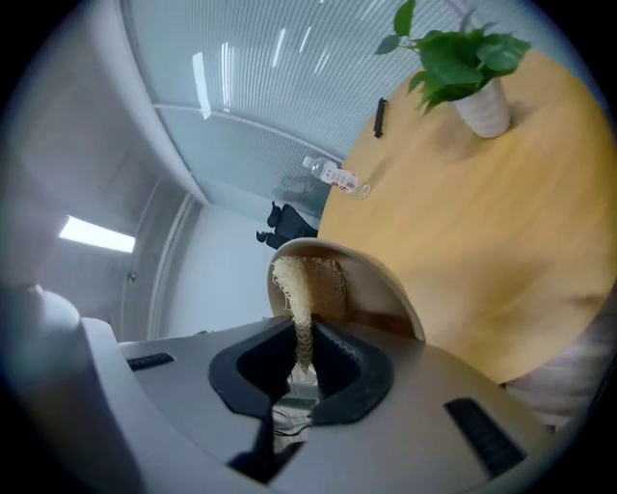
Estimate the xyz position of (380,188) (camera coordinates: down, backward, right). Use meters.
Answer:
(-0.162, -0.383, 0.211)

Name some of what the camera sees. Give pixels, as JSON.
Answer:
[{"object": "straw-coloured loofah scrubber", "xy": [297, 281]}, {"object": "bowl", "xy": [381, 285]}]

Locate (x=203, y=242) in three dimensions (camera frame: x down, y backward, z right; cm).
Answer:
(-2.8, -284.1, -233.6)

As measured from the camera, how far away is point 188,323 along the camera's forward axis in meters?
2.518

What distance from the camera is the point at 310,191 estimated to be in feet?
5.142

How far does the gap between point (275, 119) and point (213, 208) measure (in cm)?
294.9

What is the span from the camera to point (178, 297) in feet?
8.329

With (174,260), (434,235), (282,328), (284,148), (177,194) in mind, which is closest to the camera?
(282,328)

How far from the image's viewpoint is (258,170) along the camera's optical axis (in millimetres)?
1402

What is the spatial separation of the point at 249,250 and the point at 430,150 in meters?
3.272

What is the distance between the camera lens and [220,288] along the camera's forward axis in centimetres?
282.8

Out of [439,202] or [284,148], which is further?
[284,148]

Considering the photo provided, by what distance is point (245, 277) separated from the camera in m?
2.993

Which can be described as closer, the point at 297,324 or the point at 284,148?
the point at 297,324

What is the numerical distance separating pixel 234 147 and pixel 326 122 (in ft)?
2.947

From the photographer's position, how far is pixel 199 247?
280.4cm

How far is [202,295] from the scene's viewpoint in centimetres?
270.5

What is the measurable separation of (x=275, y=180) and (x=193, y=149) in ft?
3.383
